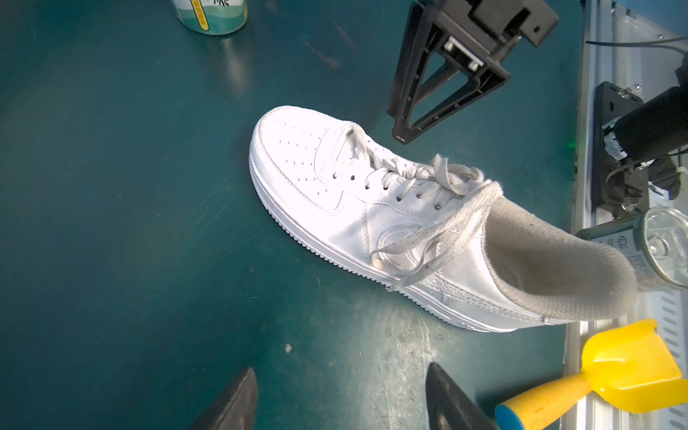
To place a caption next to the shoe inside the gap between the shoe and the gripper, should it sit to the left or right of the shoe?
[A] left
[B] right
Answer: [A] left
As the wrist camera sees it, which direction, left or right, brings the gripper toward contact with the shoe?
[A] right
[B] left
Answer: [A] right
